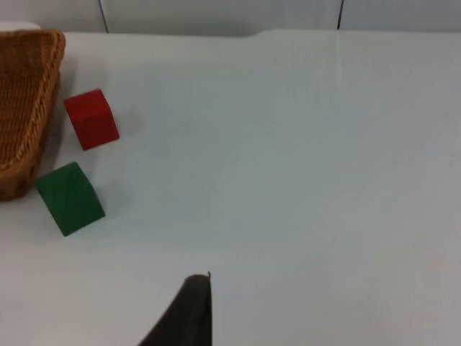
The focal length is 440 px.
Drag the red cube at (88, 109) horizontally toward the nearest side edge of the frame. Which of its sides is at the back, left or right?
right
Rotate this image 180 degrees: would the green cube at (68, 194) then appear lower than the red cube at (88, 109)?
no
